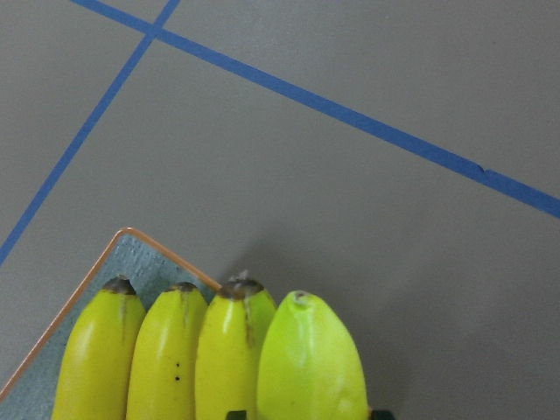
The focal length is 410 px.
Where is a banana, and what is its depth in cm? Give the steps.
Pixel: (92, 385)
Edges: (67, 343), (131, 356)
Apparent size = sqrt((131 - 67)^2 + (356 - 343)^2) = 65 px
Physical size: about 2.9 cm
Depth = focal length * physical size / apparent size = 410 * 2.9 / 65 = 18.3 cm
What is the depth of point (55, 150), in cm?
33.1
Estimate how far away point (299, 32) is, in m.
0.30
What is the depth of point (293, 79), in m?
0.29
